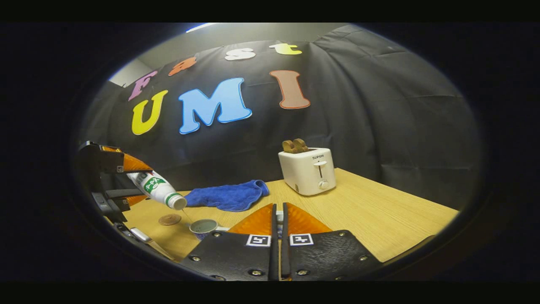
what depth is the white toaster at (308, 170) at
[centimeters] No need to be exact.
33 centimeters
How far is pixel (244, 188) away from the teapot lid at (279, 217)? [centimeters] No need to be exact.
34 centimeters
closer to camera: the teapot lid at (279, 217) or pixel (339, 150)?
The teapot lid at (279, 217)
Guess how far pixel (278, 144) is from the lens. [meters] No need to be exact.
0.52 meters
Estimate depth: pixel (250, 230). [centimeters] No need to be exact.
8 centimeters
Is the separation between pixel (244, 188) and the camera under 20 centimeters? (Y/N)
N
